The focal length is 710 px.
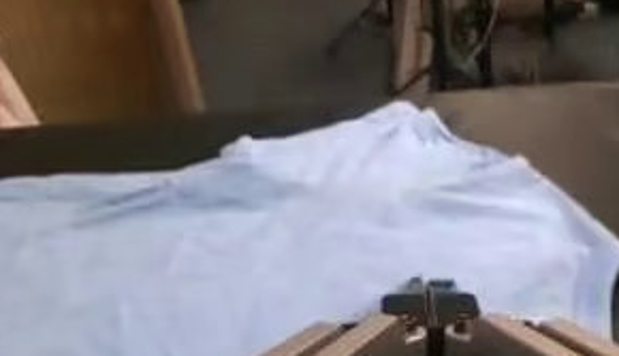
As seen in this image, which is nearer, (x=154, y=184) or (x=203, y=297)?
(x=203, y=297)

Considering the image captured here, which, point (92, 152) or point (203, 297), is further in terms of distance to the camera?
point (92, 152)

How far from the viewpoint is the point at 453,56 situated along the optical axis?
7.833 ft

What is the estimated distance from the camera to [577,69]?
2834mm

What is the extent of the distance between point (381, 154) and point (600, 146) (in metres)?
0.155

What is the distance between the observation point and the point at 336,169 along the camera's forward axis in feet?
1.624

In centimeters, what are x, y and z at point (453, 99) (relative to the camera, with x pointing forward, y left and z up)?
(57.6, -12.1, 6.6)

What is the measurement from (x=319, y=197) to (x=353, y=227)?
0.048 metres

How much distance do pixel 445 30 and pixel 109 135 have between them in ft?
5.920

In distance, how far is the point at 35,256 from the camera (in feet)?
1.476

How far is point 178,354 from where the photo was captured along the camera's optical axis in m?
0.349

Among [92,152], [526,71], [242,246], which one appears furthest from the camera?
[526,71]

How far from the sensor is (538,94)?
55.9 cm

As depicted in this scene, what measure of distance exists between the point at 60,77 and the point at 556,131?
1.744 metres

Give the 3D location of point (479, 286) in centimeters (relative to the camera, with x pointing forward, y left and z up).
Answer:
(35.4, -8.7, -5.5)

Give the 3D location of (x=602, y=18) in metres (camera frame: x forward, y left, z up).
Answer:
(3.406, -1.500, 0.816)

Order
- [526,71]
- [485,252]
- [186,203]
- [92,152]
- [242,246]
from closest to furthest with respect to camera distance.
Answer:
[485,252] → [242,246] → [186,203] → [92,152] → [526,71]

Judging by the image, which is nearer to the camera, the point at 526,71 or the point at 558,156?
the point at 558,156

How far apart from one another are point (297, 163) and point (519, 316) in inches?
8.88

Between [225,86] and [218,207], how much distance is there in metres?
2.901

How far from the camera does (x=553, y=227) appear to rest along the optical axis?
1.265ft

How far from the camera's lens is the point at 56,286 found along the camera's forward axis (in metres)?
0.418

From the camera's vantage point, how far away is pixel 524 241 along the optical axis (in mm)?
379
